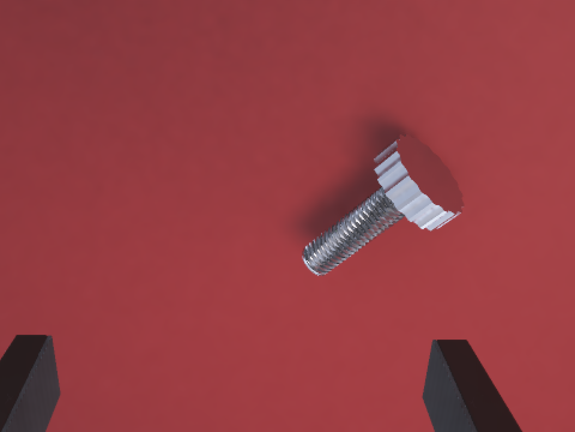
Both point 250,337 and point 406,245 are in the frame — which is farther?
point 250,337

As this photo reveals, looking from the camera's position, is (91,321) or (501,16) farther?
(91,321)

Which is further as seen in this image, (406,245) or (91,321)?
(91,321)

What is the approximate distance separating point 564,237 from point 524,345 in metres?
0.06

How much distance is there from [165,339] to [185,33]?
0.610ft

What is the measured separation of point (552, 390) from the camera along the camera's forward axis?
0.30 m

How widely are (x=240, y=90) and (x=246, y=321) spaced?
0.435ft

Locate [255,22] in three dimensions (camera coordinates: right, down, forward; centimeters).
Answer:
(-1.3, -7.9, 25.1)

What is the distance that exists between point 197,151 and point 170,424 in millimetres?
208

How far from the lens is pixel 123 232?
331 mm

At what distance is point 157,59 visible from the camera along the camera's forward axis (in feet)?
0.89

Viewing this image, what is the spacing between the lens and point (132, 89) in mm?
284

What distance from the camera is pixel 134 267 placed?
1.122ft

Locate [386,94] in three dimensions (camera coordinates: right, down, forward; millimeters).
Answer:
(40, -49, 251)

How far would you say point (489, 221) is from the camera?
26.7cm

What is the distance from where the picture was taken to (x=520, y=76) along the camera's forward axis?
234 mm

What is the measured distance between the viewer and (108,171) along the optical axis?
0.31m
